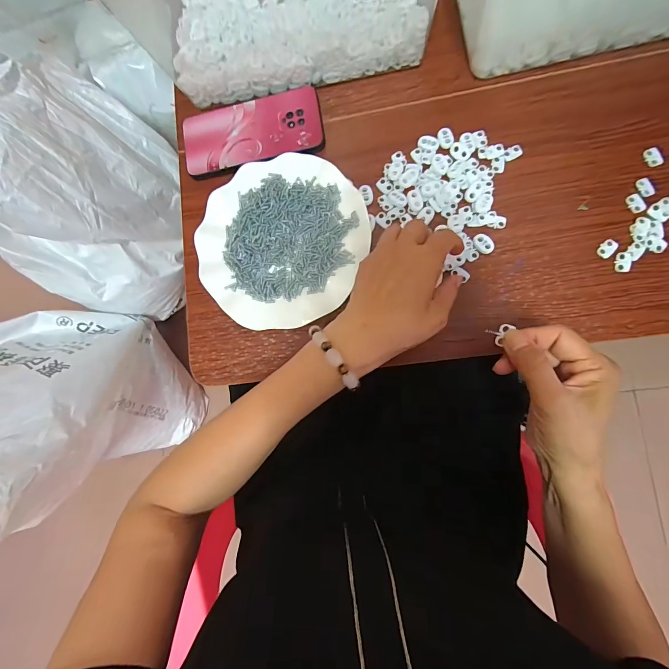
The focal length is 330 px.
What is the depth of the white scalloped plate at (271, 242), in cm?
35.8
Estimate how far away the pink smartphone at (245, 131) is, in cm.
38.8
